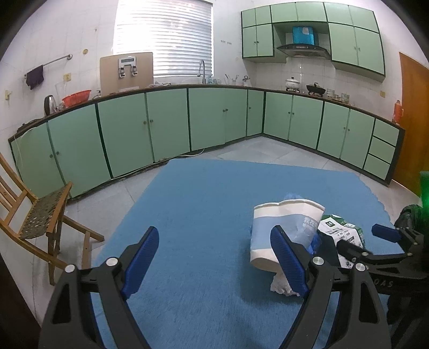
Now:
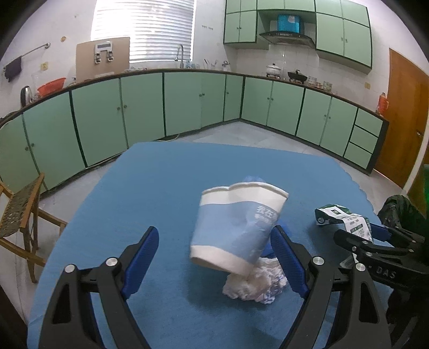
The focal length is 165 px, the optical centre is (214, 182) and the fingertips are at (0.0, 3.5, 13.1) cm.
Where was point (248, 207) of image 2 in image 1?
[297, 218]
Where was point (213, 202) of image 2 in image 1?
[266, 214]
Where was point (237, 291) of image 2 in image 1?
[284, 286]
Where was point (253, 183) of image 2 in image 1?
[299, 200]
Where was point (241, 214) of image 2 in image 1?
[292, 224]
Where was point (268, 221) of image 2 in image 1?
[311, 228]
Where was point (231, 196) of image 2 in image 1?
[281, 210]
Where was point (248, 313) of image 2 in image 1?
[289, 307]
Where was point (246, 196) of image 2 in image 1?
[294, 210]
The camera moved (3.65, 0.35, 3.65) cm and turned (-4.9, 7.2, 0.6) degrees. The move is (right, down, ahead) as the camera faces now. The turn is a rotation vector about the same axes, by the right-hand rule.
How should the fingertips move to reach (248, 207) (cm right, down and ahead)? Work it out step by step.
In image 1: (297, 218)
Lens distortion: too large to triangulate
Depth ≈ 12.2 cm
Right of the camera = (x - centre x) × depth / focal length = (248 - 214) × 12.2 / 165 = 2.5 cm
Down from the camera = (y - centre y) × depth / focal length = (207 - 182) × 12.2 / 165 = 1.8 cm
Offset = (right, down, depth) - fingertips = (2.5, 1.8, 12.2) - (0.0, 3.5, 13.1) = (2.5, -1.7, -0.9) cm
Between the fingers? maybe
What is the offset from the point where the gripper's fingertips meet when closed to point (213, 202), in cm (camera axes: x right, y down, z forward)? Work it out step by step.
In image 1: (266, 214)
Lens distortion: too large to triangulate
Depth ≈ 14.5 cm
Right of the camera = (x - centre x) × depth / focal length = (213 - 214) × 14.5 / 165 = -0.1 cm
Down from the camera = (y - centre y) × depth / focal length = (202 - 182) × 14.5 / 165 = 1.8 cm
Offset = (right, down, depth) - fingertips = (-0.1, 1.8, 14.5) - (0.0, 3.5, 13.1) = (-0.1, -1.7, 1.4) cm
Between the fingers? no
